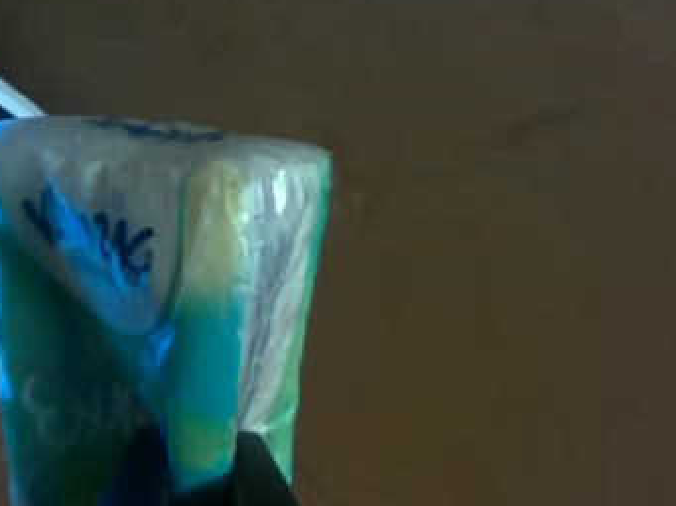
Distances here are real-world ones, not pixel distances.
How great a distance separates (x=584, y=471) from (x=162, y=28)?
0.937 ft

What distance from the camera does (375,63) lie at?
0.21m

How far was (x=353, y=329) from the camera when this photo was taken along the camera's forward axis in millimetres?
289

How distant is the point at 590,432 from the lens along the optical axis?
0.32 m

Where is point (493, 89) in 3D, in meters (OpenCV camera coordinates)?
(0.047, -0.051, 0.210)

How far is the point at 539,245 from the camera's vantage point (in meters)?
0.25

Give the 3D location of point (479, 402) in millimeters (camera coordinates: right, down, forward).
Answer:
(63, 69, 313)

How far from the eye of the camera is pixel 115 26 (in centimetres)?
20.3

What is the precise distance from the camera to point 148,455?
0.08 metres

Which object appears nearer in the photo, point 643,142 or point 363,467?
point 643,142

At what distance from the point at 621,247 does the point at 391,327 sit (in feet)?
0.30

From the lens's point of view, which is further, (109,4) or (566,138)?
(566,138)

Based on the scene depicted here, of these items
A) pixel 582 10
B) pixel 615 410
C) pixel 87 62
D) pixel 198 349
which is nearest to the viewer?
pixel 198 349

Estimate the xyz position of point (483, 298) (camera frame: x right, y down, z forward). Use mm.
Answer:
(56, 18, 269)

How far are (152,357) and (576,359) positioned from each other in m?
0.24

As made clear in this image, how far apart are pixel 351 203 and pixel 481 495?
8.01 inches

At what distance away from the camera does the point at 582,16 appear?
0.635 ft

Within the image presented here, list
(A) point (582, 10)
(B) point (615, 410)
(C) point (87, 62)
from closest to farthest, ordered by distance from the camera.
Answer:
(A) point (582, 10), (C) point (87, 62), (B) point (615, 410)

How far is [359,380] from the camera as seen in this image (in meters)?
0.31

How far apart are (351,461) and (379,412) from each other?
0.05 metres

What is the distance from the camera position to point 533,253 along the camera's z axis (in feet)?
0.83

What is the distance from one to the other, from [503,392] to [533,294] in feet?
0.20

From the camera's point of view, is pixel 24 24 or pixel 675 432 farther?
pixel 675 432
